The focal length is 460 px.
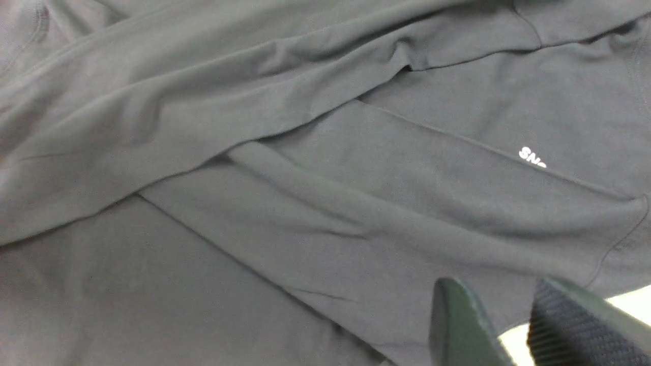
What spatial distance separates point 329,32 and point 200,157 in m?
0.150

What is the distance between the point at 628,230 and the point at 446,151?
14.9 cm

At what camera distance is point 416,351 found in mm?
320

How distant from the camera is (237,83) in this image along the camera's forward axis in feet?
1.234

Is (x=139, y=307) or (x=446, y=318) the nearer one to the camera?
(x=446, y=318)

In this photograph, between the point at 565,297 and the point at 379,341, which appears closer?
the point at 565,297

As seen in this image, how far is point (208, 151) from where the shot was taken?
0.358m

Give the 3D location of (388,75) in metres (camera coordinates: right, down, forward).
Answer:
(0.044, -0.097, 0.385)

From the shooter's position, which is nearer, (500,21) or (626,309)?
(626,309)

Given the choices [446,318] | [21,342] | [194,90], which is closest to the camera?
[446,318]

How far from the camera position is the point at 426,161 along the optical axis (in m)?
0.364

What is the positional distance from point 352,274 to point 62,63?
0.939 ft

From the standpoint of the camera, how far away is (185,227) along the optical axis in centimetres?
34.1

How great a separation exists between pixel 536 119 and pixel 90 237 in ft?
1.170

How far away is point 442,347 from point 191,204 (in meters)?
0.288

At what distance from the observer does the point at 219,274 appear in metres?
0.332

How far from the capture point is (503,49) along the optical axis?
1.302ft

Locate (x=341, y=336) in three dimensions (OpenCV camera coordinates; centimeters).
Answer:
(0.4, 10.2, 32.4)

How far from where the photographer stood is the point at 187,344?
318 millimetres

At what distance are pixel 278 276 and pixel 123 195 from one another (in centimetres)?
13.1

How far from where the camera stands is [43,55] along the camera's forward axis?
1.226ft

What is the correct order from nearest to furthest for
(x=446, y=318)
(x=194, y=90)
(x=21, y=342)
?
(x=446, y=318) → (x=21, y=342) → (x=194, y=90)

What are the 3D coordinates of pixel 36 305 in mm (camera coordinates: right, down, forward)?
(-207, 79, 321)
